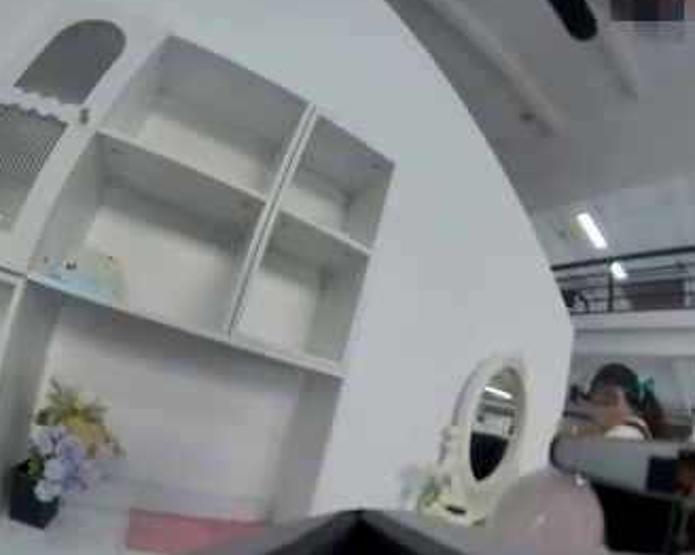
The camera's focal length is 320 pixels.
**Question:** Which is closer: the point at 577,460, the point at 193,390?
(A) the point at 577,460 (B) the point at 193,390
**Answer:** (A)

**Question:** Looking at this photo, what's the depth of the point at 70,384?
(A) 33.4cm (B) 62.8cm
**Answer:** (B)

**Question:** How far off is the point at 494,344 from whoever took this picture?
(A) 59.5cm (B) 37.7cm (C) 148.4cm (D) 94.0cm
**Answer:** (C)

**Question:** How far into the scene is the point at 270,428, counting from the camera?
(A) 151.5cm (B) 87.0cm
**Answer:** (B)

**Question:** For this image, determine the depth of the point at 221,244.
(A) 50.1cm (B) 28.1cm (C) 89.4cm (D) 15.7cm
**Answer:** (C)

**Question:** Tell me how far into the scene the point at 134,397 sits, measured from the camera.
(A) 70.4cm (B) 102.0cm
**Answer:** (A)

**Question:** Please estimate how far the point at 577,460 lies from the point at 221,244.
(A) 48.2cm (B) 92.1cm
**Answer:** (B)

